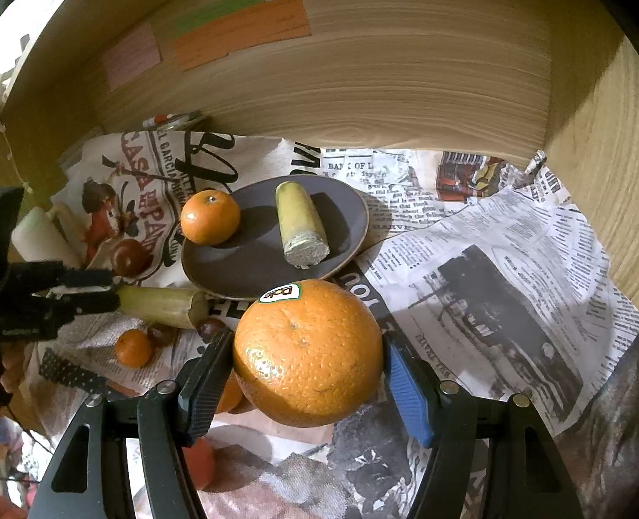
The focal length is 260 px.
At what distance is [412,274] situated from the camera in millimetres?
211

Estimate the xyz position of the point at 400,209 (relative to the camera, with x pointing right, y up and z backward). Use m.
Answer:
(0.096, 0.059, -0.296)

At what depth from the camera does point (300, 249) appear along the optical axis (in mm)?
209

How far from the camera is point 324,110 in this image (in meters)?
0.315

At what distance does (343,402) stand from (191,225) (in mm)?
222

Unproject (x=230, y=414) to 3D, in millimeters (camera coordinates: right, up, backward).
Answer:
(-58, -102, -146)

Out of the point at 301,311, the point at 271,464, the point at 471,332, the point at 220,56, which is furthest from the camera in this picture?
the point at 220,56

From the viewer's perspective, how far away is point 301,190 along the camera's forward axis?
0.265 m

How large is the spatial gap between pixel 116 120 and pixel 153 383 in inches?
19.70

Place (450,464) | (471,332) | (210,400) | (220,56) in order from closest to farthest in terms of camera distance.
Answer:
(450,464) < (210,400) < (471,332) < (220,56)

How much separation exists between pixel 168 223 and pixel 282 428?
1.047ft

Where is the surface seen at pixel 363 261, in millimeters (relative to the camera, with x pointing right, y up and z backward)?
(38, -1, -230)

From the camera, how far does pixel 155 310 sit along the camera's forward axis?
0.620ft

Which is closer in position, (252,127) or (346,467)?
(346,467)

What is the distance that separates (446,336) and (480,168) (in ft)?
0.858

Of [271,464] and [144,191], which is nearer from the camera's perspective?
[271,464]

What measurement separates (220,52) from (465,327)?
16.84 inches

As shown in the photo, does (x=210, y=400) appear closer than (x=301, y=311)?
Yes

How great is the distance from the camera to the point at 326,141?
1.138 ft

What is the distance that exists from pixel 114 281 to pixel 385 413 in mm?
336

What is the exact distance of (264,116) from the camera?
0.334 m

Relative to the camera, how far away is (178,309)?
0.186m

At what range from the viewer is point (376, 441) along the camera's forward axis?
0.122m
